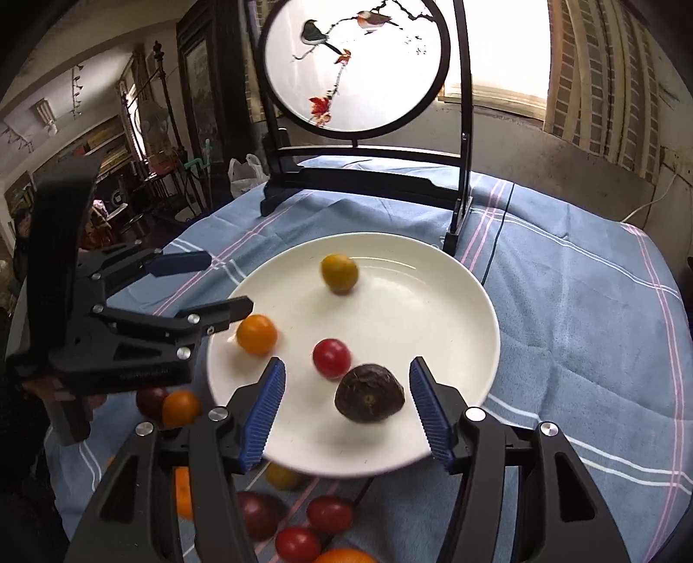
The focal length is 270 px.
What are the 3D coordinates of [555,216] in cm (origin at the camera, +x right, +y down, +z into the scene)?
(37.5, -14.2, 35.9)

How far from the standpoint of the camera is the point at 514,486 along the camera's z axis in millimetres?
125

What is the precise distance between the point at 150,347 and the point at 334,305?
189 mm

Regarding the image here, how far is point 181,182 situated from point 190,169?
2.649 ft

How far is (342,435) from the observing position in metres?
0.176

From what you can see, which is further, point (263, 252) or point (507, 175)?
point (507, 175)

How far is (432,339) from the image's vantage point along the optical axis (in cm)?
22.5

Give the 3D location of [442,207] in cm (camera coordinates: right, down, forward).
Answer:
(13.5, -12.5, 35.1)

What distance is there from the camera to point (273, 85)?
328mm

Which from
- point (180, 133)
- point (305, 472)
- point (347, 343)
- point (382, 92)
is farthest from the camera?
point (180, 133)

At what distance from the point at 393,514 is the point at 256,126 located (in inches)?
69.22

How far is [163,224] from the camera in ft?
7.845

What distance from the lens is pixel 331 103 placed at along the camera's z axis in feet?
1.070

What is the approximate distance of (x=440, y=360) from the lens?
0.683 ft

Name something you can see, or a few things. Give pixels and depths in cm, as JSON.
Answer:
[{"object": "yellow-orange fruit", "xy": [339, 274], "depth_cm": 26.6}, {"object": "white plate", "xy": [455, 303], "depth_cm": 24.0}, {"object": "dark wrinkled passion fruit", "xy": [369, 399], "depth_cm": 16.6}, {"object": "dark plum", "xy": [259, 516], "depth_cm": 11.6}, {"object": "red tomato", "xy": [331, 358], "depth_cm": 19.7}, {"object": "black-framed round bird screen", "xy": [364, 78], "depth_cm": 28.0}]

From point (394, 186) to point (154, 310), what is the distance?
401mm

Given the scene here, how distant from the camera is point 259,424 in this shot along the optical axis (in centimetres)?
8.1

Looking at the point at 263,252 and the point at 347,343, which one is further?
the point at 263,252
